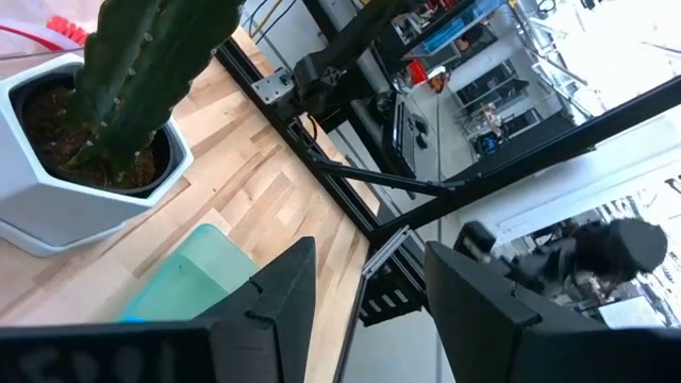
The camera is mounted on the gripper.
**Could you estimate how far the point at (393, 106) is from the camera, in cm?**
Approximately 115.4 centimeters.

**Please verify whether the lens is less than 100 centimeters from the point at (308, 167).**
Yes.

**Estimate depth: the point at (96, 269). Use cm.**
Approximately 35.2 centimeters.

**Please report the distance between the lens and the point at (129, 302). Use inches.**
Approximately 14.2 inches.

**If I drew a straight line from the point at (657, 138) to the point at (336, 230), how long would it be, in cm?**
Approximately 400.2 centimeters.

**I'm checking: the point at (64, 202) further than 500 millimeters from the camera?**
No.

